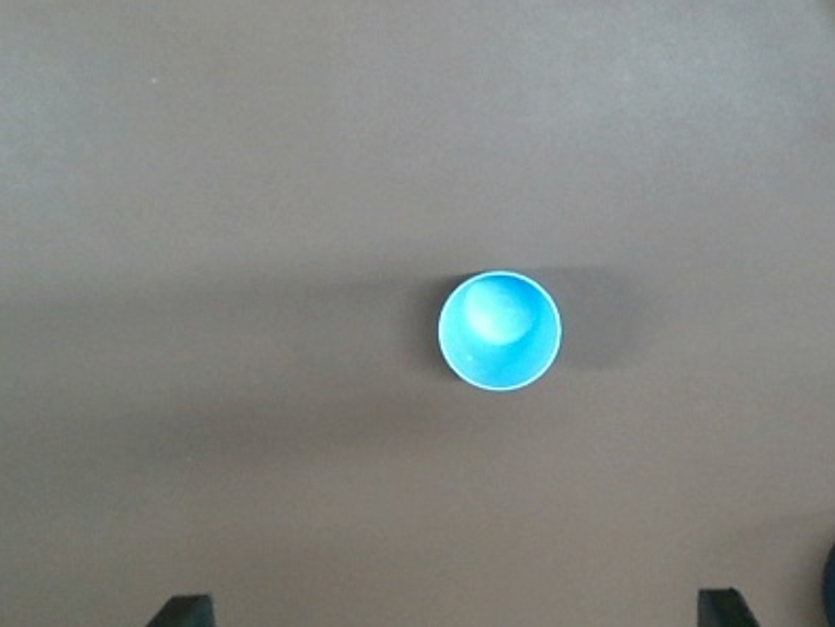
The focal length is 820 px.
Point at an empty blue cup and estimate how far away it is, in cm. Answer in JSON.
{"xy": [503, 331], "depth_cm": 59.7}
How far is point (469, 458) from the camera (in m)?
0.622
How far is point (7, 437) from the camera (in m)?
0.620
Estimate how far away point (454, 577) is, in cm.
63.9
